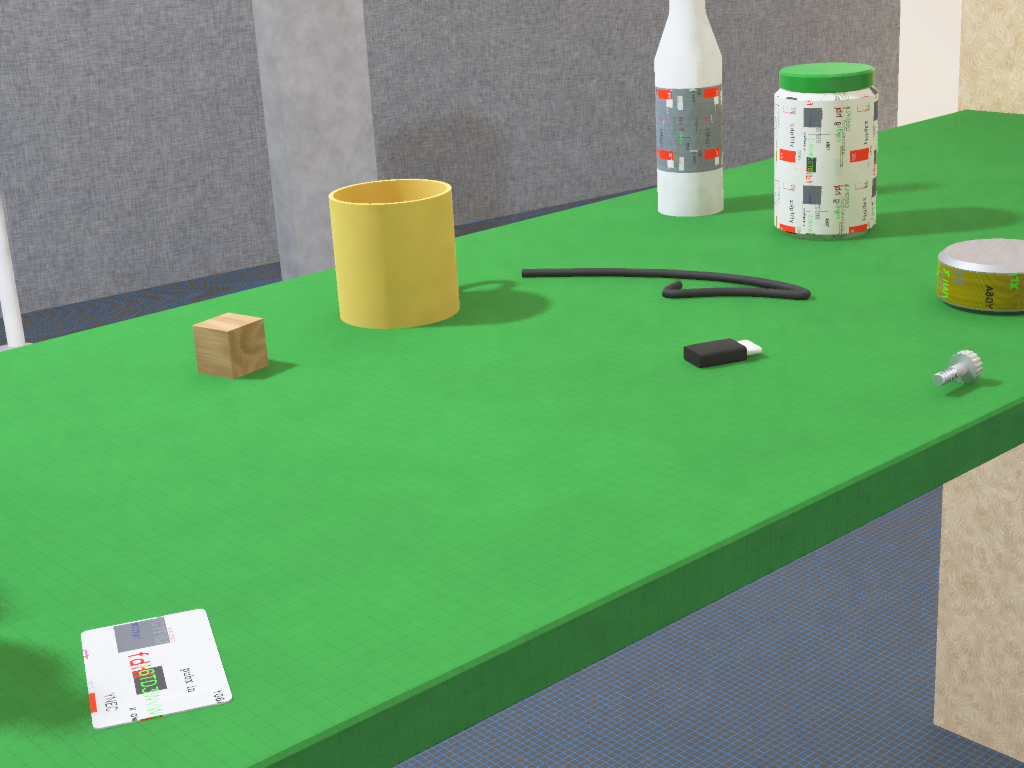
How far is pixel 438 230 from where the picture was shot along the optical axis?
3.523 ft

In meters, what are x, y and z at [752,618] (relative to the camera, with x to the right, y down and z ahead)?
(0.390, 0.380, 2.444)

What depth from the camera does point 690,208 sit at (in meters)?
1.36

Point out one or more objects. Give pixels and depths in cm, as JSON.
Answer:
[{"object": "cube", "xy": [230, 345], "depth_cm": 98.2}]

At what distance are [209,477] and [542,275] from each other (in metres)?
0.43

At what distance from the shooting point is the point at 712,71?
133.1 centimetres

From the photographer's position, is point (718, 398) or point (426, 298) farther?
point (426, 298)

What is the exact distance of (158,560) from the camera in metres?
0.73

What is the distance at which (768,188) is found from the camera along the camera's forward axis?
1.46m

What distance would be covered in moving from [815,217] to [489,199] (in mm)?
4147

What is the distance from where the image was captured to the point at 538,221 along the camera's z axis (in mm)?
1382

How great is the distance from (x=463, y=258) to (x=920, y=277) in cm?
37.3

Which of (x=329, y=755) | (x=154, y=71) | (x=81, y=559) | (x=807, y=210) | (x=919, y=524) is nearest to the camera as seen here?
(x=329, y=755)

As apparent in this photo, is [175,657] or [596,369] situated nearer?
[175,657]

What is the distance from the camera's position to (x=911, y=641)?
2.35 metres

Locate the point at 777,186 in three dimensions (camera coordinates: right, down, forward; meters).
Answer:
(0.224, -0.166, 1.270)

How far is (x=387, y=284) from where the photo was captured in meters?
1.07

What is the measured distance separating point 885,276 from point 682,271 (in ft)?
0.50
